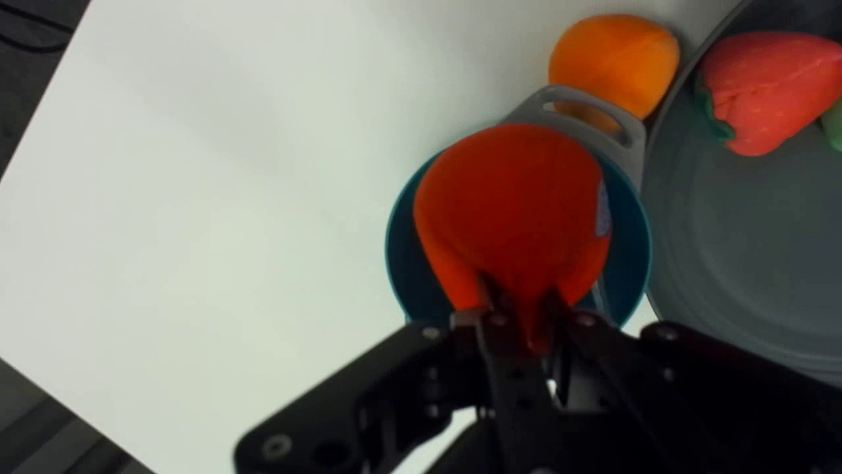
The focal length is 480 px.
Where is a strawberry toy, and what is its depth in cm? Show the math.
Position in the image: (769, 92)
Opposite edges: (769, 31), (769, 152)
Span in the image = 152 - 31 = 121 px
True span ≈ 5.1 cm
Depth = focal length * true span / span in the image = 480 * 5.1 / 121 = 20.2 cm
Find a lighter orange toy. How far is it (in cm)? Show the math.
Position in the image: (614, 62)
Opposite edges: (561, 36), (672, 80)
Span in the image = sqrt((672 - 561)^2 + (80 - 36)^2) = 119 px
True span ≈ 5.4 cm
Depth = focal length * true span / span in the image = 480 * 5.4 / 119 = 21.8 cm
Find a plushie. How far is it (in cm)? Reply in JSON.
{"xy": [513, 197], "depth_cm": 15.3}
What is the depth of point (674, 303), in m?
0.27
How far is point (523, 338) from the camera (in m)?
0.12
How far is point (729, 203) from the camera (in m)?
0.26
